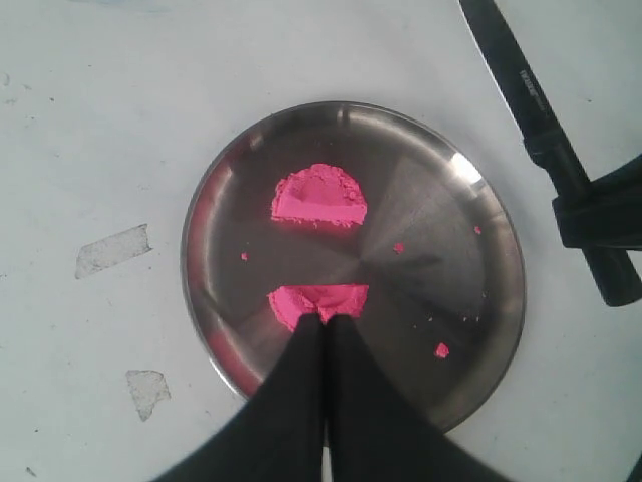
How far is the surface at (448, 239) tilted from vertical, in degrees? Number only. 89
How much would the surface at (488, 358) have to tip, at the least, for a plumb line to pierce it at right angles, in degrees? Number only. 24
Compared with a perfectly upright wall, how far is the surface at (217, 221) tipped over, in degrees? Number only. 71
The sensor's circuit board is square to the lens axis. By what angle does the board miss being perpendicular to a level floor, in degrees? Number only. 67
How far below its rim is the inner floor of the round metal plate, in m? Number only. 0.014
